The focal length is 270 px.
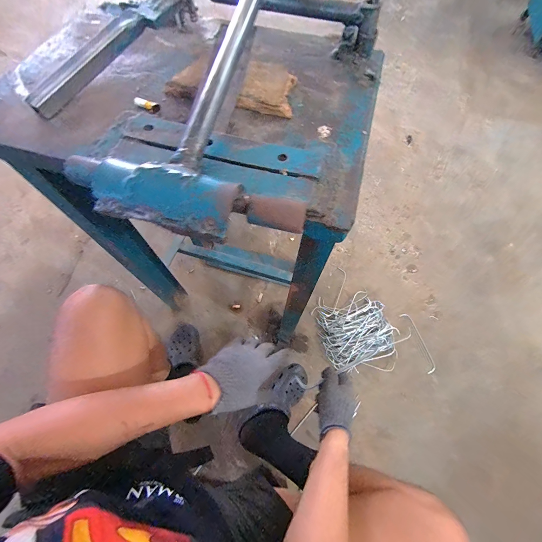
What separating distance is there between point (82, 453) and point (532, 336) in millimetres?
1140

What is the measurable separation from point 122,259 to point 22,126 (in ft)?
0.953

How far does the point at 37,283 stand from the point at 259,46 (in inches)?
46.61

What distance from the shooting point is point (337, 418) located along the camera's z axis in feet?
2.672

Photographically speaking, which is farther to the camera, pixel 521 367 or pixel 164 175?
pixel 521 367

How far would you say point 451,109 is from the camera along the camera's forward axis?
1.342 metres

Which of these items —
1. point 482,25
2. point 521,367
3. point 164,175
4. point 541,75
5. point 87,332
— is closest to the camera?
point 164,175

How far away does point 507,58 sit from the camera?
1579mm

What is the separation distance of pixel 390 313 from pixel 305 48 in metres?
0.798

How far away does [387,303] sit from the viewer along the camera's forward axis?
0.939m

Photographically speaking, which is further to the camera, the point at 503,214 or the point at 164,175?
the point at 503,214

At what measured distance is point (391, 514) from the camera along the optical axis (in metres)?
0.425

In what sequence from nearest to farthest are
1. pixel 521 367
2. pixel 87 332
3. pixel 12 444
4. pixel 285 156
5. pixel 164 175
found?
pixel 164 175 → pixel 285 156 → pixel 12 444 → pixel 87 332 → pixel 521 367

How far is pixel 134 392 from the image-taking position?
15.44 inches

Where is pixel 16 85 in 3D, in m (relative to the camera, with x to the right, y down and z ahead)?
(-0.297, -0.217, 0.317)

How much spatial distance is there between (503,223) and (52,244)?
1789 mm

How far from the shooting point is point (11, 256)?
3.546ft

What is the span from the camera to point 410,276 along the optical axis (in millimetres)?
982

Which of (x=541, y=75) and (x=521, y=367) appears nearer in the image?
(x=521, y=367)

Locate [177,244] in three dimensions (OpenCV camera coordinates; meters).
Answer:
(-0.279, -0.080, 0.808)

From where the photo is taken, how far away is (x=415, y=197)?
113.4cm

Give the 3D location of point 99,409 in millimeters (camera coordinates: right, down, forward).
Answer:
(-230, 186, 364)

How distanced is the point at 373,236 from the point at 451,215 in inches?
13.94
